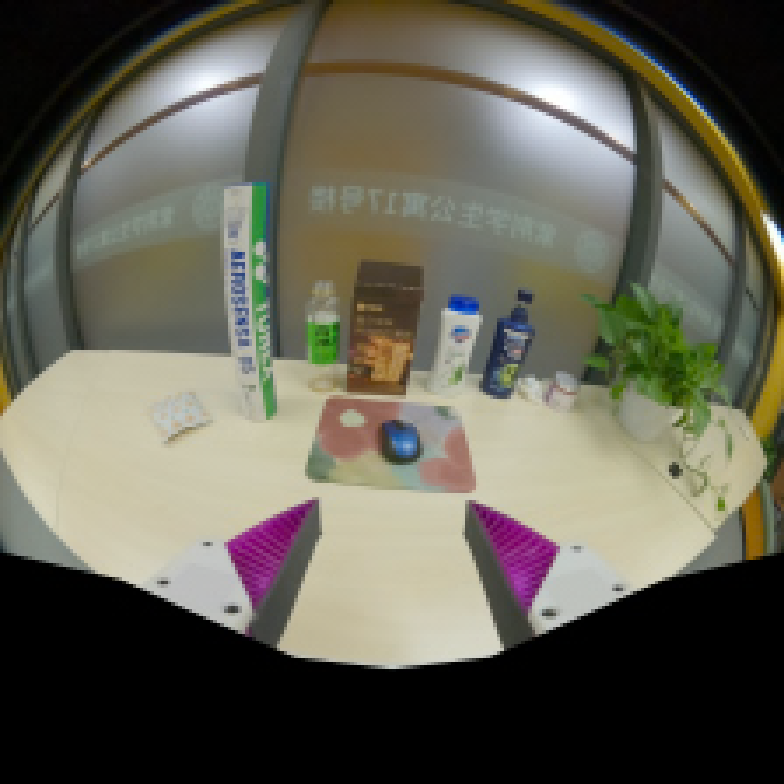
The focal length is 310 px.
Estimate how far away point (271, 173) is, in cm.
48.5
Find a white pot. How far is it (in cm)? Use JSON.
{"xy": [642, 418], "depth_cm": 54.2}
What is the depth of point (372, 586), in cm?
29.7
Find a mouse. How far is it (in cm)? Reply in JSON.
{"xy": [400, 446], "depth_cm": 45.3}
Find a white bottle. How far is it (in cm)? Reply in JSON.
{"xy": [460, 320], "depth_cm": 53.6}
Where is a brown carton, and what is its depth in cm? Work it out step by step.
Position in the image: (386, 299)
Edge pixels: (353, 324), (415, 333)
Size in pixels = √((415 − 353)² + (333 − 324)²) = 63 px
True size ≈ 11.0 cm
Distance = focal length × true size / size in pixels = 310 × 11.0 / 63 = 54.1 cm
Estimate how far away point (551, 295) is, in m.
0.709
